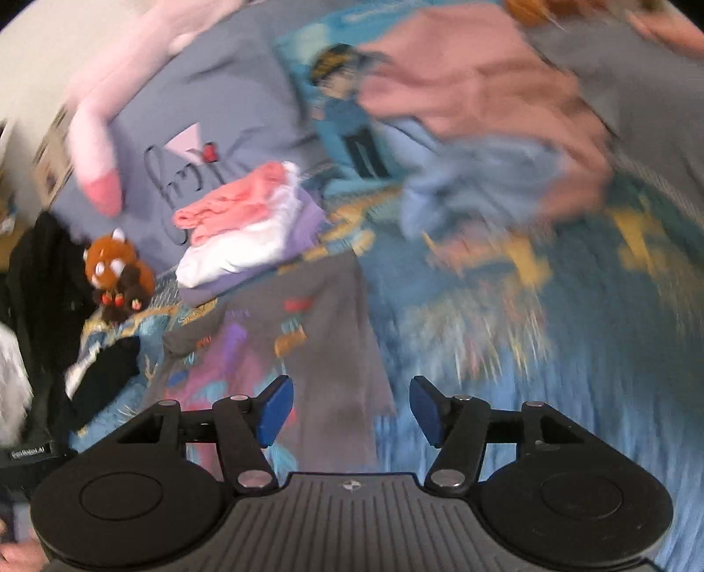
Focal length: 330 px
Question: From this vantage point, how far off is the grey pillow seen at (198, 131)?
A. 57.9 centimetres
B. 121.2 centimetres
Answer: A

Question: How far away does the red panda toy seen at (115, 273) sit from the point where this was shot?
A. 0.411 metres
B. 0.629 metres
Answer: B

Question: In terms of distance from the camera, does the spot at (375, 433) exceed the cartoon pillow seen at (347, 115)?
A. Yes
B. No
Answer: B

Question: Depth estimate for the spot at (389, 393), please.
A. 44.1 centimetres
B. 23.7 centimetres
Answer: B

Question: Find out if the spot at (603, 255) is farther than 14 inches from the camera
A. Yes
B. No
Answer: B

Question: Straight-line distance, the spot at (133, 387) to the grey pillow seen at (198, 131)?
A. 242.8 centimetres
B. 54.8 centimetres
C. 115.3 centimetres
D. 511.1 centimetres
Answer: B

